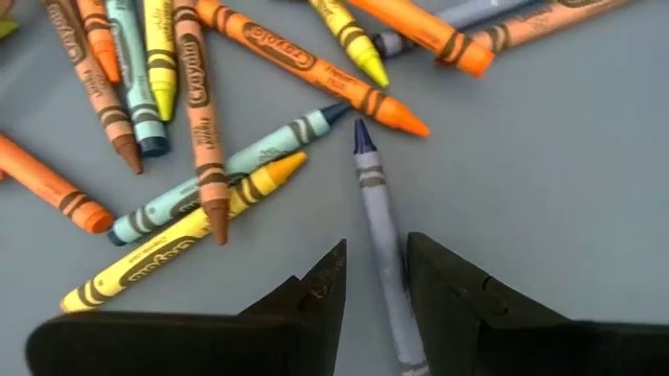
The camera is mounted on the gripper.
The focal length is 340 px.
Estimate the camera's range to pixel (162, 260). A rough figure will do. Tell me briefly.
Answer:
Somewhere near 4 inches.
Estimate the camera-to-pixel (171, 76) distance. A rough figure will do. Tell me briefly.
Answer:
Its depth is about 5 inches.
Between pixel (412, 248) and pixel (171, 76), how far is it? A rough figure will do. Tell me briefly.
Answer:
4 inches
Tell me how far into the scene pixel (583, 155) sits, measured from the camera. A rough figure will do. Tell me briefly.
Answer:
Close to 4 inches.
